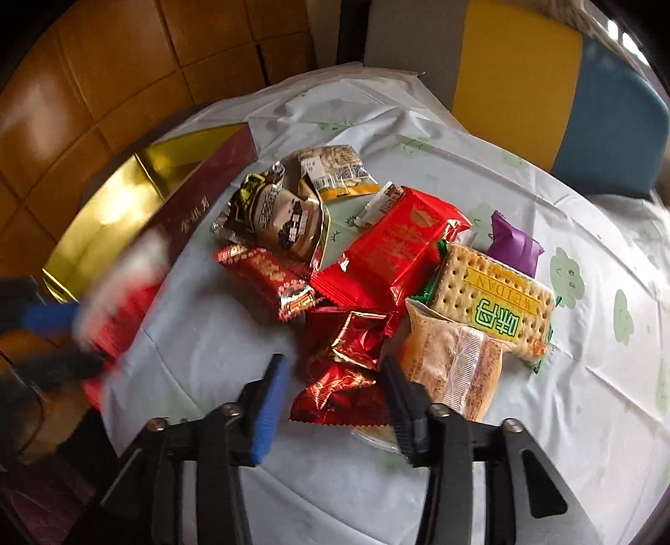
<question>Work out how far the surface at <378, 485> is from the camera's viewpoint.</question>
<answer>around 0.109 m</answer>
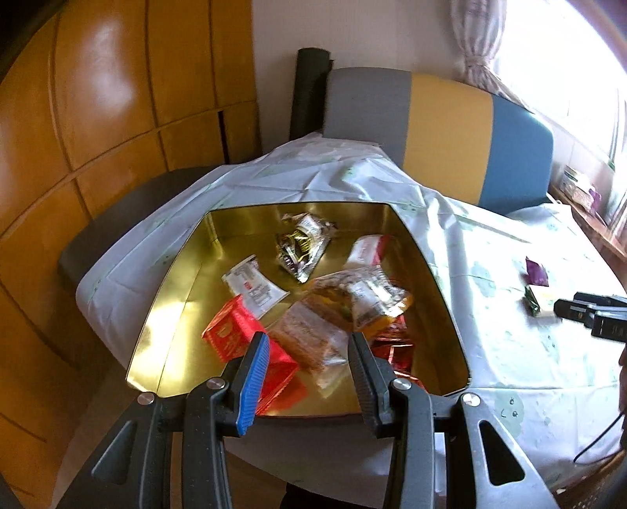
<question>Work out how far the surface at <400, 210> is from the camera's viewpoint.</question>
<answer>around 0.404 m</answer>
